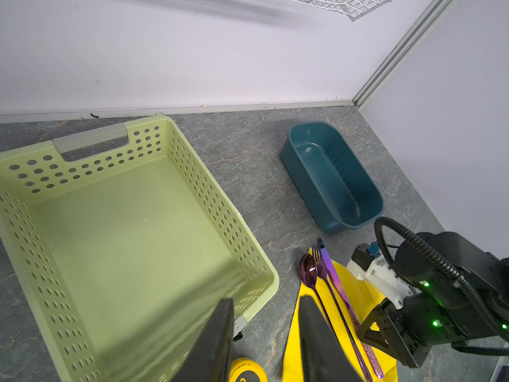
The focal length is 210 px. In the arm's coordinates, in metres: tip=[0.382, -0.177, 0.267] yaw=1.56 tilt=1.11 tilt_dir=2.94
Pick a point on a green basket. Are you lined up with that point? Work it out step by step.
Green basket: at (128, 237)
Going straight down, the gripper lands at: (195, 337)
Error right in the image ≈ -0.114 m
Error up in the image ≈ 0.112 m
Image right, in the arm's axes = (cos(yaw), sin(yaw)) = (cos(1.56), sin(1.56)) = (0.011, 1.000)
Image up, in the arm's axes = (-sin(yaw), cos(yaw)) = (-1.000, 0.011)
Move = error right * image right + error up * image up = -0.114 * (0.011, 1.000) + 0.112 * (-1.000, 0.011) = (-0.113, -0.113) m
Goal = tip + move = (0.382, -0.177) + (-0.113, -0.113) = (0.269, -0.290) m
Length of the move = sqrt((-0.113)^2 + (-0.113)^2) = 0.160 m
Lined up (within 0.02 m)? 0.160 >= 0.02, so no
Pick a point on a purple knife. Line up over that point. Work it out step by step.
Purple knife: at (329, 265)
Going straight down, the gripper lands at: (195, 337)
Error right in the image ≈ 0.229 m
Error up in the image ≈ 0.106 m
Image right, in the arm's axes = (cos(yaw), sin(yaw)) = (cos(1.56), sin(1.56)) = (0.011, 1.000)
Image up, in the arm's axes = (-sin(yaw), cos(yaw)) = (-1.000, 0.011)
Move = error right * image right + error up * image up = 0.229 * (0.011, 1.000) + 0.106 * (-1.000, 0.011) = (-0.103, 0.230) m
Goal = tip + move = (0.382, -0.177) + (-0.103, 0.230) = (0.279, 0.053) m
Length of the move = sqrt((-0.103)^2 + 0.230^2) = 0.252 m
Lined up already (within 0.02 m)? 0.252 >= 0.02, so no
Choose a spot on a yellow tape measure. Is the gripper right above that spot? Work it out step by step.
Yellow tape measure: at (247, 370)
Going straight down, the gripper lands at: (195, 337)
Error right in the image ≈ 0.065 m
Error up in the image ≈ -0.033 m
Image right, in the arm's axes = (cos(yaw), sin(yaw)) = (cos(1.56), sin(1.56)) = (0.011, 1.000)
Image up, in the arm's axes = (-sin(yaw), cos(yaw)) = (-1.000, 0.011)
Move = error right * image right + error up * image up = 0.065 * (0.011, 1.000) + (-0.033) * (-1.000, 0.011) = (0.034, 0.065) m
Goal = tip + move = (0.382, -0.177) + (0.034, 0.065) = (0.416, -0.112) m
Length of the move = sqrt(0.034^2 + 0.065^2) = 0.073 m
Lined up (within 0.02 m)? 0.073 >= 0.02, so no
